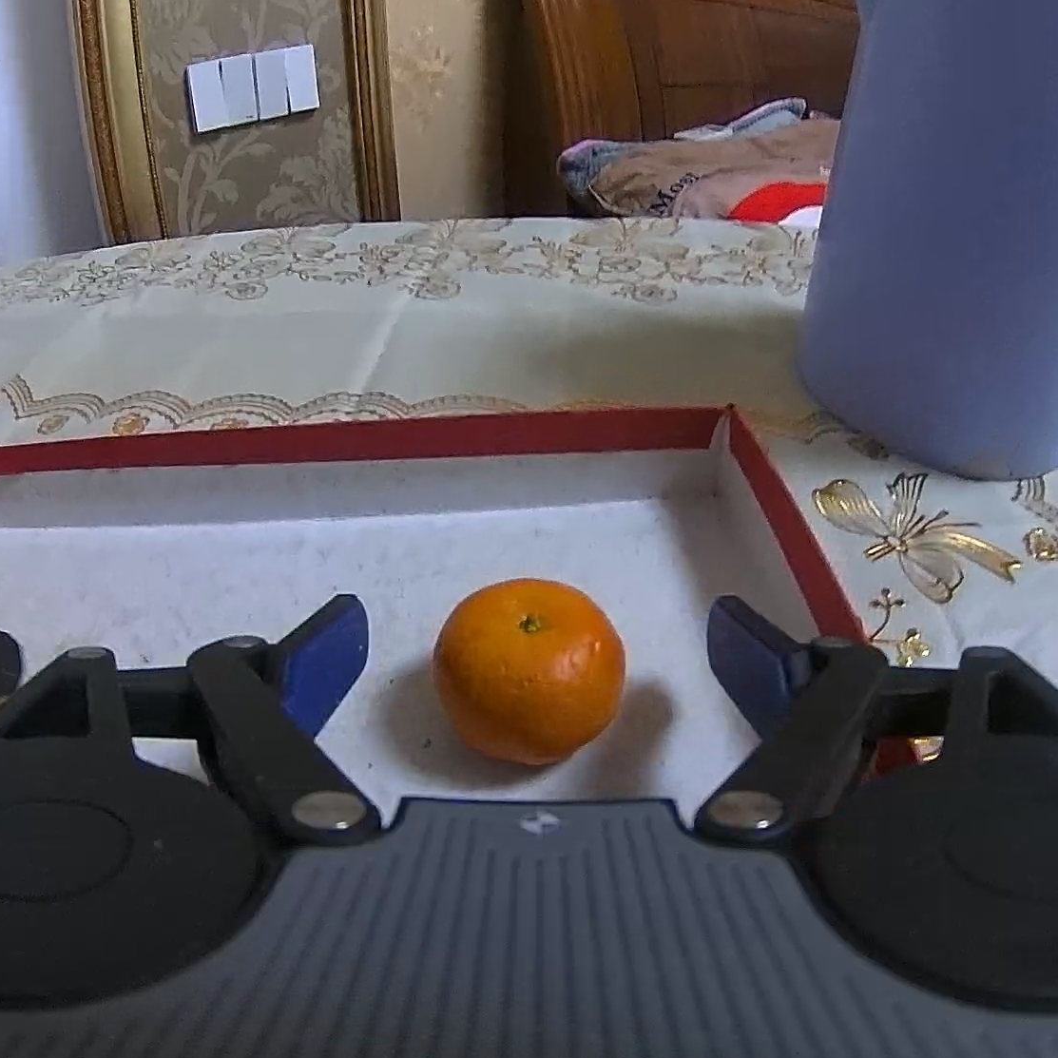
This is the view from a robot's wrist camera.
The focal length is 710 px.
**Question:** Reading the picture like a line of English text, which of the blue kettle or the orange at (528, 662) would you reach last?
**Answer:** the blue kettle

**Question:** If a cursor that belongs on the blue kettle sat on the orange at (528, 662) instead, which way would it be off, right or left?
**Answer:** left

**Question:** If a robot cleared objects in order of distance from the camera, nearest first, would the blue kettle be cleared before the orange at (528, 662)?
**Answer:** no

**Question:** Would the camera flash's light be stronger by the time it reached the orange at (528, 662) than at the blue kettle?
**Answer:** yes

